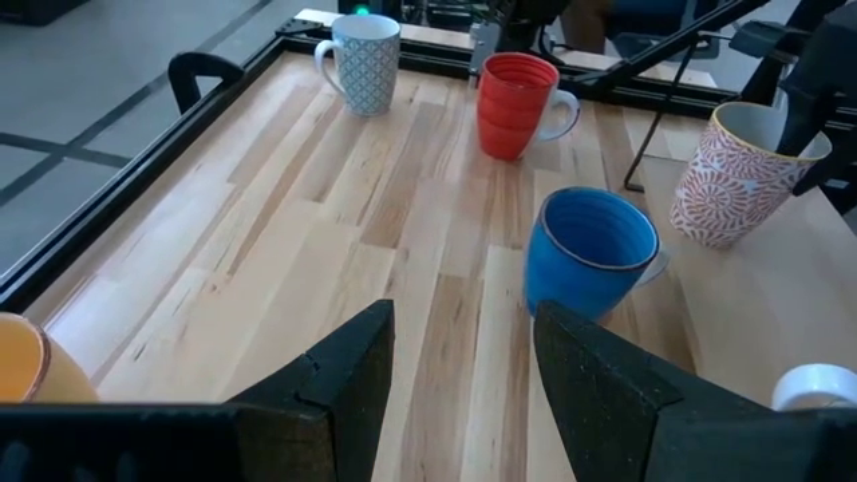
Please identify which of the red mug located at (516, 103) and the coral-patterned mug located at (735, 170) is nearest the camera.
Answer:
the coral-patterned mug
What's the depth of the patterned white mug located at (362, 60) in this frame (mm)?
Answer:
520 millimetres
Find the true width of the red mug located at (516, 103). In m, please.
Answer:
0.116 metres
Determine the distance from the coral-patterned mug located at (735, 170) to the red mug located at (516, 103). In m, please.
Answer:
0.218 metres
